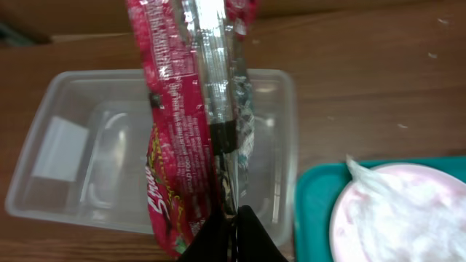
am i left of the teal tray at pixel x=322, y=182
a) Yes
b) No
a
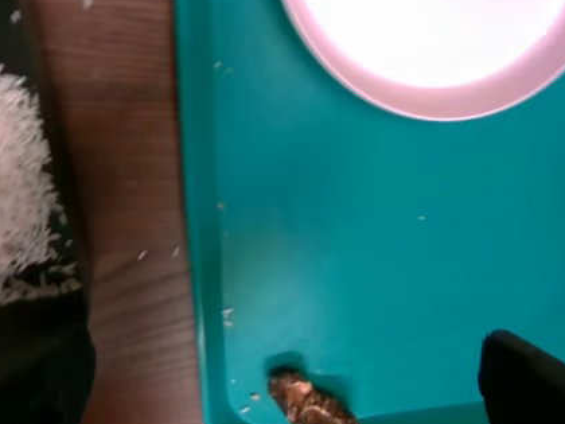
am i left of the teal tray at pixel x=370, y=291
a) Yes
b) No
a
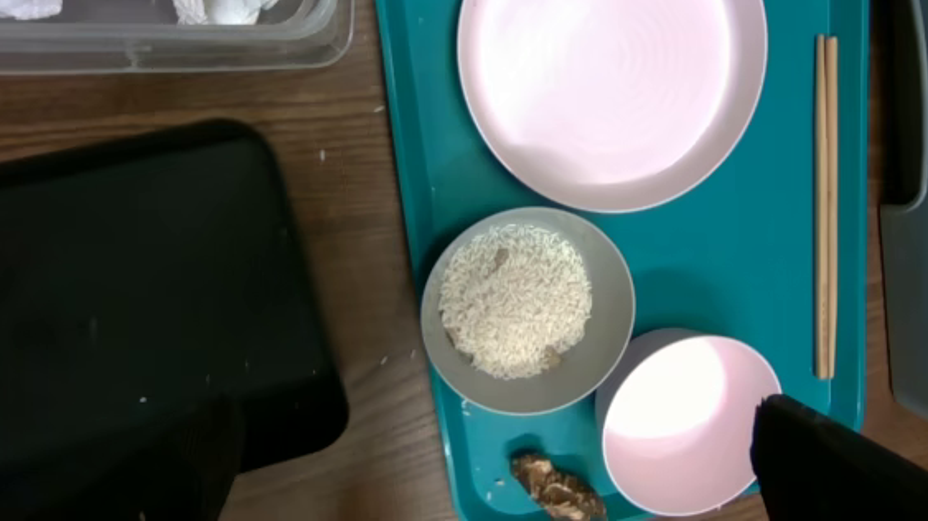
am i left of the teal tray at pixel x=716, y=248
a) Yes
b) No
a
